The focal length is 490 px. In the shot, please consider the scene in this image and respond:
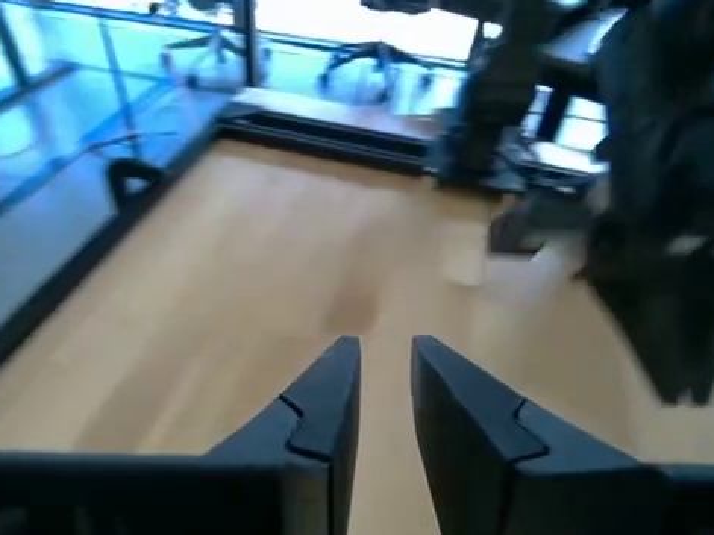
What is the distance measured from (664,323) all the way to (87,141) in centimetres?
263.2

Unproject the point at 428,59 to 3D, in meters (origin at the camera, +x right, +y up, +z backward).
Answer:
(0.439, 1.291, -3.093)

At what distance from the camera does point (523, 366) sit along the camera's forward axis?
46.1 centimetres

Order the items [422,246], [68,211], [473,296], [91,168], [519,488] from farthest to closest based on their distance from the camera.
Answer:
1. [91,168]
2. [68,211]
3. [422,246]
4. [473,296]
5. [519,488]

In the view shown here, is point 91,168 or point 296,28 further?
point 296,28

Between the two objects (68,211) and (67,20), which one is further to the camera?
(67,20)

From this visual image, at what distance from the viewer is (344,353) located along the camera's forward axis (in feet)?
0.309

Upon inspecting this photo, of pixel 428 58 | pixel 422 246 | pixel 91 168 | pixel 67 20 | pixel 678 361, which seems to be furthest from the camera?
pixel 67 20

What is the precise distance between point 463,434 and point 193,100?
2.996m

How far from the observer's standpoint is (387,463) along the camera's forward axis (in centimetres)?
37.6

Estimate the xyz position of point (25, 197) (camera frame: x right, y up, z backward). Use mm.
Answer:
(-1383, 291, -1951)

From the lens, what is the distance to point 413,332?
477 millimetres

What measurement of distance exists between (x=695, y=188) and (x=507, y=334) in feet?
0.880

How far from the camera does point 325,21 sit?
3176 mm

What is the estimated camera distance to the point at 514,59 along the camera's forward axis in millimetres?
554

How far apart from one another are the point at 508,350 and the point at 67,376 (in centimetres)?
39.5

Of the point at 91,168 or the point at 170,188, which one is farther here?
the point at 91,168

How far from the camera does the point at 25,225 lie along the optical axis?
5.988 ft

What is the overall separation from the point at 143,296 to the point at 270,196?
0.214m

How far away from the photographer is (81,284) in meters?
0.475

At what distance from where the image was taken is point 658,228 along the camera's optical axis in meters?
0.246

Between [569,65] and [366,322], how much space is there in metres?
0.669

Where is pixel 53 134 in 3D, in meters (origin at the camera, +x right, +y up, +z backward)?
(-1.513, 0.667, -2.349)
